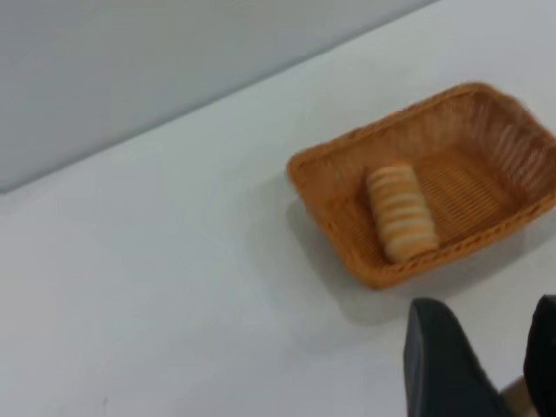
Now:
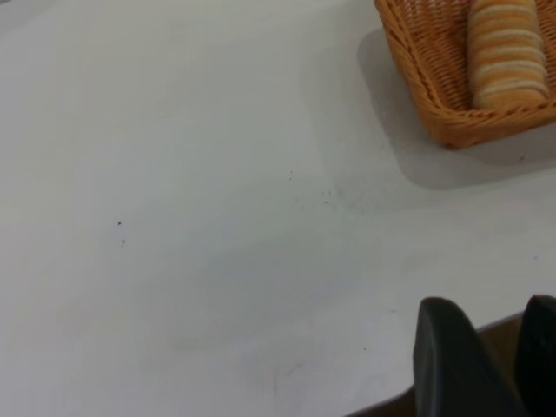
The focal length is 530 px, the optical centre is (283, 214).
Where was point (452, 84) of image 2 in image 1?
[366, 239]
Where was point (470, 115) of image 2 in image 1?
[386, 271]
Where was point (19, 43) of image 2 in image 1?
out of view
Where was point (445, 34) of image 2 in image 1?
[352, 199]
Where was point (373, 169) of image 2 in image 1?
[318, 317]
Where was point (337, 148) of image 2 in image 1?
[286, 303]
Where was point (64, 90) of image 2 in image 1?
[34, 285]
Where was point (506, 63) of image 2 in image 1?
[403, 221]
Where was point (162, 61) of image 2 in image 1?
[122, 247]
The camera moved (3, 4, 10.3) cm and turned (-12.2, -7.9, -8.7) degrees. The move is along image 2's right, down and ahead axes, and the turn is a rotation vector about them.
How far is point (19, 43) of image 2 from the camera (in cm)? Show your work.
In image 1: out of view, so can't triangulate
Depth ≈ 63.1 cm
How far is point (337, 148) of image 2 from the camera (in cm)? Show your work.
In image 1: (286, 303)
Lens distortion: small
Corrected for the turn = (286, 303) rotated by (12.2, 7.9, 8.7) degrees = (354, 195)
Shift in y = 195 - 148 = 47 px
Pixels from centre = 195 - 214 = -19 px
Depth = (focal length · move down - pixels from centre · move ahead) / shift = (530 · 4 - (-19) · 10.3) / 47 = (2120 - (-195.7)) / 47 = 2315.7 / 47 = 49.3 cm
